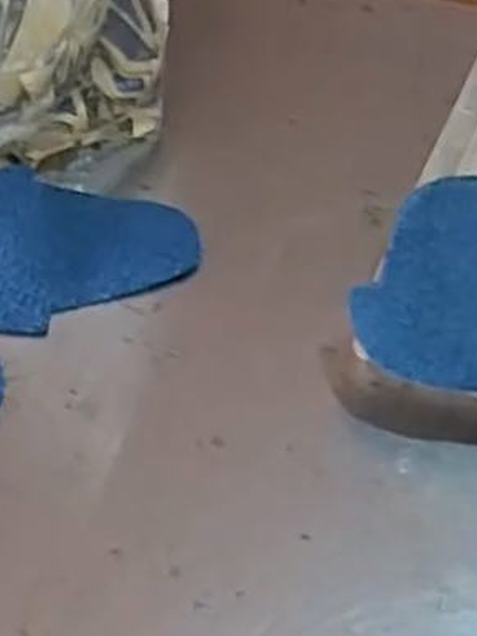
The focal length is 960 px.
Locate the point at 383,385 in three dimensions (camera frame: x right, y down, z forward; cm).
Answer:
(7.8, 3.8, 53.6)

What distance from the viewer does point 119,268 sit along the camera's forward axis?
0.60 meters

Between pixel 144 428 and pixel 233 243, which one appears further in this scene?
pixel 233 243

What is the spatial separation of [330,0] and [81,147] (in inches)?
10.88

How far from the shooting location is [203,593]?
0.45m

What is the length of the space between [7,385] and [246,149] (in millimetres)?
280

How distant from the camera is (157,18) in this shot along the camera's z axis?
692 mm

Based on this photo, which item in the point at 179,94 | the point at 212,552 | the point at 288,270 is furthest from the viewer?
the point at 179,94

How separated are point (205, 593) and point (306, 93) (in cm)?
44.5

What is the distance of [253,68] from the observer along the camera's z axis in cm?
79.1

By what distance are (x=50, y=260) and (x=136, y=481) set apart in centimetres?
17.4

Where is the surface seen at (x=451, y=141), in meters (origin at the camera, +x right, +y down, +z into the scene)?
(0.140, -0.116, 0.672)

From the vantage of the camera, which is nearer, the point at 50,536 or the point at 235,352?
the point at 50,536

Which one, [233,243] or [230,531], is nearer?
[230,531]

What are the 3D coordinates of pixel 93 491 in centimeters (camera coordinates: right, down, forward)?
(-7.5, 8.9, 48.7)

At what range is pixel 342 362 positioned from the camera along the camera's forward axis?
21.59 inches

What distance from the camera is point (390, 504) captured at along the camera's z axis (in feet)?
1.58

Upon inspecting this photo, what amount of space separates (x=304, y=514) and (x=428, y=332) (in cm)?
11.4

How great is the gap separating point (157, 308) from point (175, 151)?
182 millimetres

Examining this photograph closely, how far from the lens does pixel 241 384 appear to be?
538mm

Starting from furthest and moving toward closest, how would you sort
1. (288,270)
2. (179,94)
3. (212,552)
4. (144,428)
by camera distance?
(179,94)
(288,270)
(144,428)
(212,552)

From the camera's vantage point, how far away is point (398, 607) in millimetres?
442

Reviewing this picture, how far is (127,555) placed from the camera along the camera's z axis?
1.509ft
